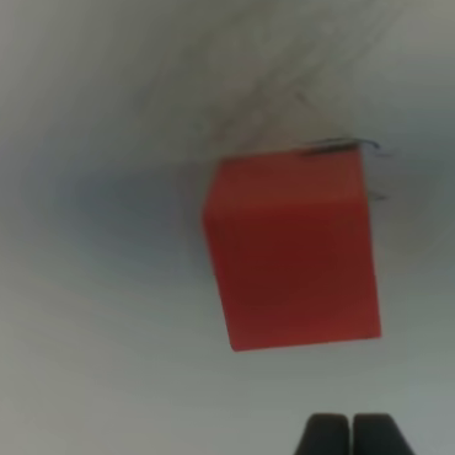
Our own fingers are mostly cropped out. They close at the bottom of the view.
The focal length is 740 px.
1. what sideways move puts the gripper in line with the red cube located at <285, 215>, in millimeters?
15 millimeters left or so.
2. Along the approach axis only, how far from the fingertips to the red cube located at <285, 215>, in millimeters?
That'd be 65 millimeters.
